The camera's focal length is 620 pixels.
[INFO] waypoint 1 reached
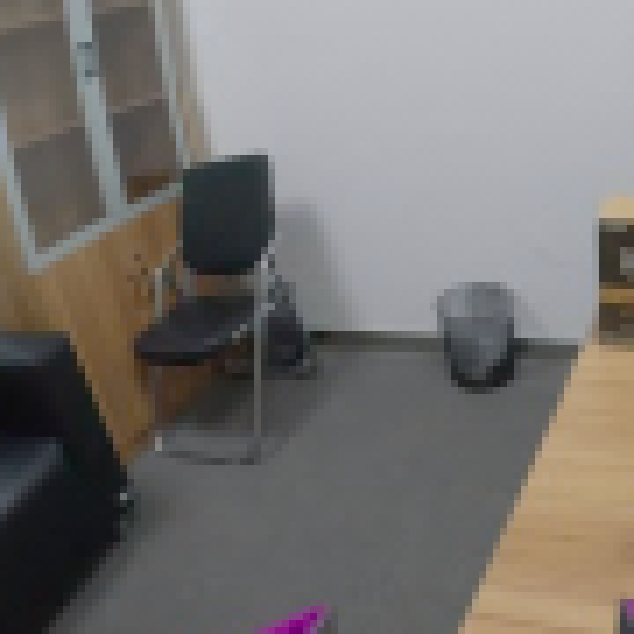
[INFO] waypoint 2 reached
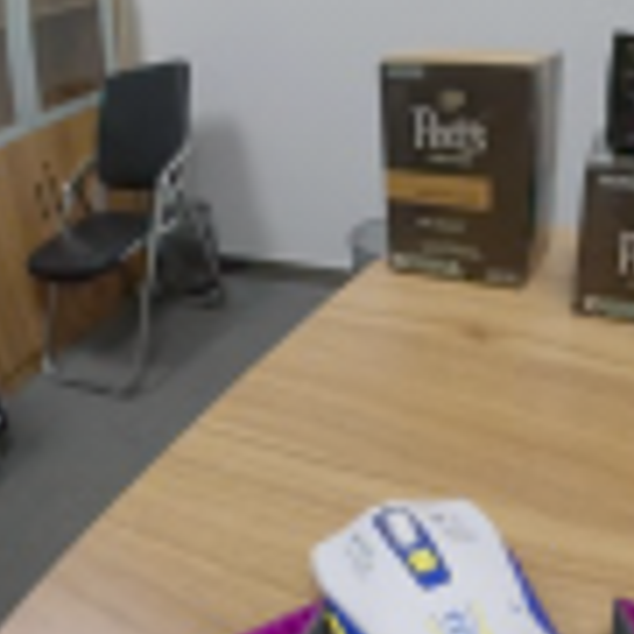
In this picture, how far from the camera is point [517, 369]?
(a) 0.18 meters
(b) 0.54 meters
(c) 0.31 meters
c
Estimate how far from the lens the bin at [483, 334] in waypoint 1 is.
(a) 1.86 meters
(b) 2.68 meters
a
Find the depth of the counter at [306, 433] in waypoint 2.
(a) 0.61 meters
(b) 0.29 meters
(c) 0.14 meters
b
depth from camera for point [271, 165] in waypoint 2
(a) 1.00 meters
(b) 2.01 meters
b
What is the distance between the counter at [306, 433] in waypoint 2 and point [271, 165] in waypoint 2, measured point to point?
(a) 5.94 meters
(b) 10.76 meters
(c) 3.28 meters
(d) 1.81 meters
d
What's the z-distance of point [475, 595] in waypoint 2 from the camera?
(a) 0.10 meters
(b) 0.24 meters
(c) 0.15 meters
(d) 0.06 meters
c
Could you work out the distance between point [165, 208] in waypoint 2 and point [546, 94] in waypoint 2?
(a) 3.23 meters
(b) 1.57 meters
b
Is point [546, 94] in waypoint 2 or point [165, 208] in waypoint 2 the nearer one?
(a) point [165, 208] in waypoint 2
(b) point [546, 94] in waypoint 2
b
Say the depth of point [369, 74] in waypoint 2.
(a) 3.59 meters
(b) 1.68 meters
b
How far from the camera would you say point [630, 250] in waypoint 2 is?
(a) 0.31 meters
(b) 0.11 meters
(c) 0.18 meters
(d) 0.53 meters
a
